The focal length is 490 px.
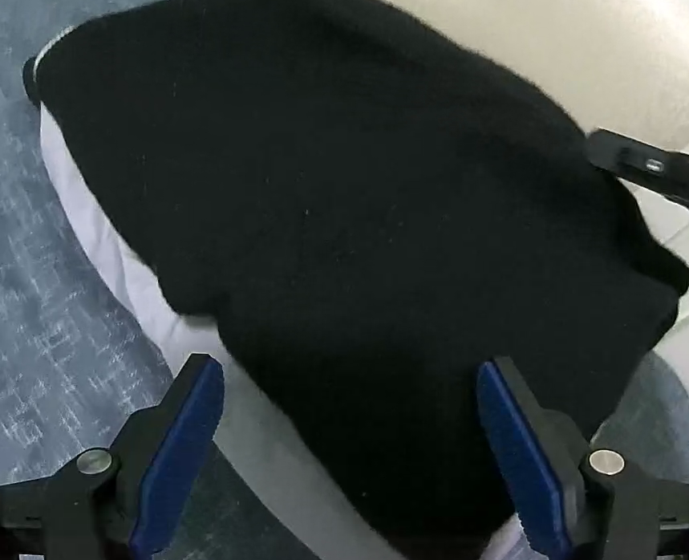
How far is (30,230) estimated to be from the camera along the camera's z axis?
0.768ft

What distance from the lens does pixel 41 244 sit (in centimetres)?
23.3

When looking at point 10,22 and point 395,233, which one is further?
point 10,22

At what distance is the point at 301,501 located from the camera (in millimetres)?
161

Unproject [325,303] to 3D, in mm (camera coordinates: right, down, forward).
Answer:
(-6, 7, 150)

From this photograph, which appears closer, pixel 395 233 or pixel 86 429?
pixel 395 233

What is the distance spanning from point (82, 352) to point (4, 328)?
44 millimetres

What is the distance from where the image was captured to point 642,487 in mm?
68

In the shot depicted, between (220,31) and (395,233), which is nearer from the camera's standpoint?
(395,233)

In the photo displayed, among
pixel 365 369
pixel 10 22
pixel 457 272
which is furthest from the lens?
pixel 10 22

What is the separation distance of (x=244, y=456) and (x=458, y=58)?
0.676 ft

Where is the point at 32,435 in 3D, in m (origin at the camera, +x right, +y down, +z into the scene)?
(-0.141, 0.074, 0.186)

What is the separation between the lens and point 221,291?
6.06 inches

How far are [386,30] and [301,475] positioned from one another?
0.664 feet

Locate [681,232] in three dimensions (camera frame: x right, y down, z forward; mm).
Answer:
(292, -34, 356)

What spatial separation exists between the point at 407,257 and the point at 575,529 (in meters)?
0.109

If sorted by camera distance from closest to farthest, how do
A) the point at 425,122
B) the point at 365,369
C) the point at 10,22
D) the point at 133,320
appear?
the point at 365,369 < the point at 425,122 < the point at 133,320 < the point at 10,22

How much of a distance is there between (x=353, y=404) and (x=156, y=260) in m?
0.088

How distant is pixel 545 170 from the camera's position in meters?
0.197

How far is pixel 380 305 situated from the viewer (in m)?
0.152

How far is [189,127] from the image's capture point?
0.183 meters

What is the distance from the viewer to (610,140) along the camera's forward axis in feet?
0.663

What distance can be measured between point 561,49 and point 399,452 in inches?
13.35
